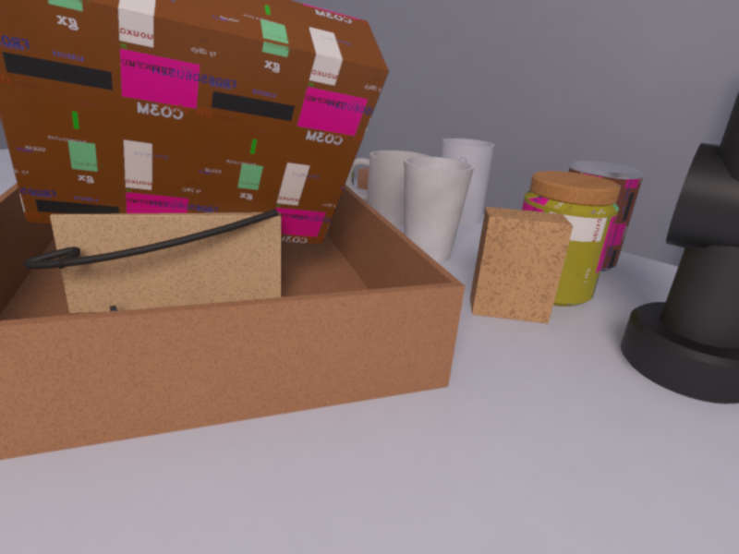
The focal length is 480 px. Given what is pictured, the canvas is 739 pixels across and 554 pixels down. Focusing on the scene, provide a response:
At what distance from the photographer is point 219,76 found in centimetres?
28.6

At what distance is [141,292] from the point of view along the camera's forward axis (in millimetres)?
375

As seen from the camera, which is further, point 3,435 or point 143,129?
point 143,129

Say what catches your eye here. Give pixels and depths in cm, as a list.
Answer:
- box (519, 264): 39.9 cm
- cup (434, 202): 49.2 cm

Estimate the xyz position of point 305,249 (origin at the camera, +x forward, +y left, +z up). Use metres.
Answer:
(0.529, 0.070, 0.030)

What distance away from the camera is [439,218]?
1.640 feet

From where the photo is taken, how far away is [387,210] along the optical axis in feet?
2.086

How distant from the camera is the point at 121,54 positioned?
0.265 metres

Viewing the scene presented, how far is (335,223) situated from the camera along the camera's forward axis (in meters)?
0.539

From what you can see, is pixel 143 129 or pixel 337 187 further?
pixel 337 187

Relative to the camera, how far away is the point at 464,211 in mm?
657

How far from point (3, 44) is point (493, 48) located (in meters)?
2.701

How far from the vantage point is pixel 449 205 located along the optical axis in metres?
0.495

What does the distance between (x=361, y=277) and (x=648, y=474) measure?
279 millimetres

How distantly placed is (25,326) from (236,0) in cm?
21.9

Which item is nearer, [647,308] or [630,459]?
[630,459]

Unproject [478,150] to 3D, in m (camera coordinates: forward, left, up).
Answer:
(0.624, -0.141, 0.164)

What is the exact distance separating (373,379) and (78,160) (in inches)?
9.23
